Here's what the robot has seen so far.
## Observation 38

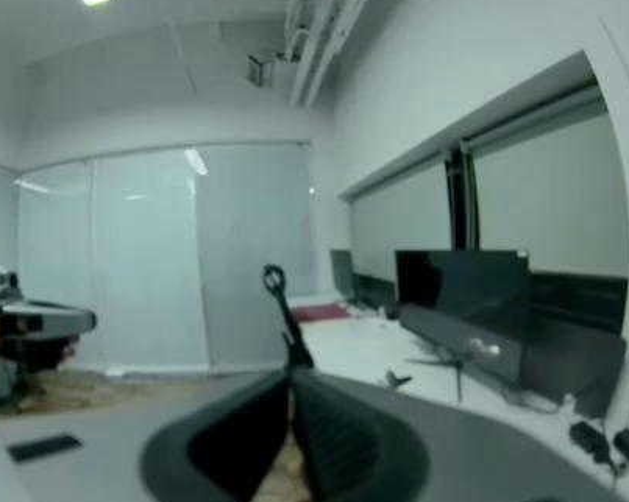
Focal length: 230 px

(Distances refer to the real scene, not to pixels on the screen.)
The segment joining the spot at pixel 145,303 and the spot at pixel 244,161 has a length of 1.78m.
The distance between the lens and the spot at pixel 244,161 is 2.26m.
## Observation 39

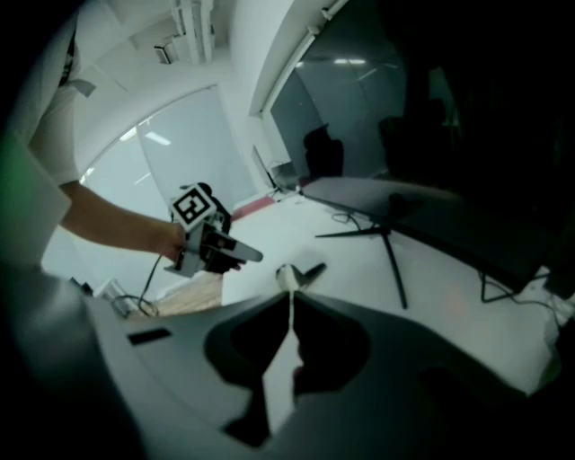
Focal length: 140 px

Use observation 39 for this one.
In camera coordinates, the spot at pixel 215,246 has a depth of 0.22m.
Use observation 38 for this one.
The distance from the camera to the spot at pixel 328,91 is 2.46m.
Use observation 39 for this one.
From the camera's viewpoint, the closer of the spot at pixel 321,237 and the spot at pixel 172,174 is the spot at pixel 321,237.
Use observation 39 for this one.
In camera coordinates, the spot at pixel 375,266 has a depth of 0.28m.
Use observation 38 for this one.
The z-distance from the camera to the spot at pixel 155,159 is 2.02m.
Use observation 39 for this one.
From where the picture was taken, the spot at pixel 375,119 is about 0.14m away.
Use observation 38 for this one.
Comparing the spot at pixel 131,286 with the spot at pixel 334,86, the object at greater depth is the spot at pixel 334,86.
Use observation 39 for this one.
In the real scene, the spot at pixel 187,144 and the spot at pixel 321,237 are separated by 1.95m, point to point.
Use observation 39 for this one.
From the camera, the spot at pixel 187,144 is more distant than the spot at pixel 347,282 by 1.02m.
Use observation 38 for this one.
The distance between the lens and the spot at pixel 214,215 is 2.19m.
